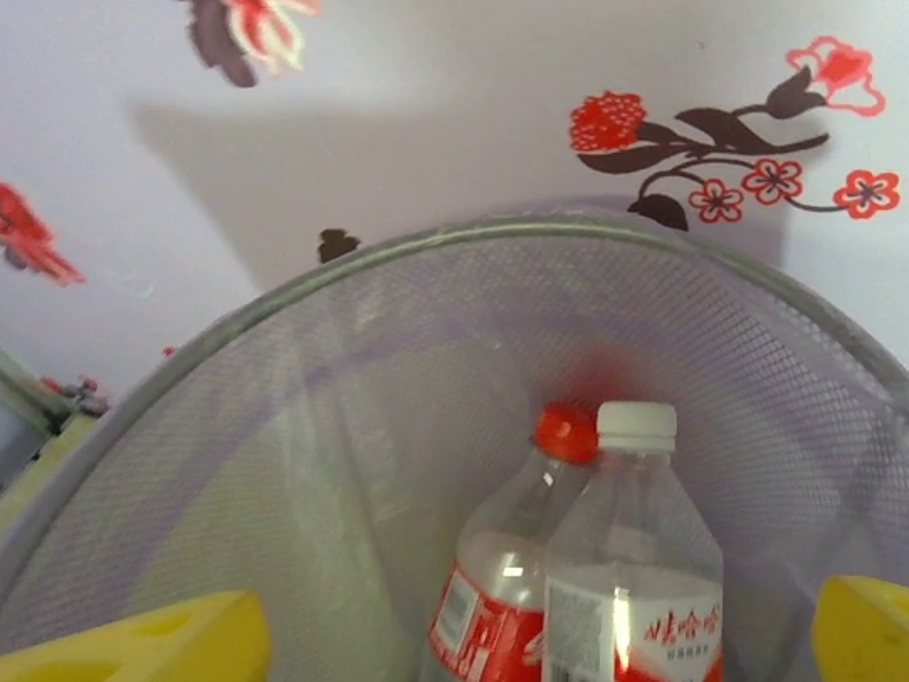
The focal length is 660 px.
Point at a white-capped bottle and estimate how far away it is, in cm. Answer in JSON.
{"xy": [632, 672], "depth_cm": 22.8}
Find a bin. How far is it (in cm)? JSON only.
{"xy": [308, 454], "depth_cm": 26.9}
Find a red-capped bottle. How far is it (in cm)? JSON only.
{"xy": [479, 681], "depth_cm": 29.1}
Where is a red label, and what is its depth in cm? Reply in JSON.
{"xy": [486, 642], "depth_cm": 28.6}
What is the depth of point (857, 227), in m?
0.246
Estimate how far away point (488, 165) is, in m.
0.279
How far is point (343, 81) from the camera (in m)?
0.270
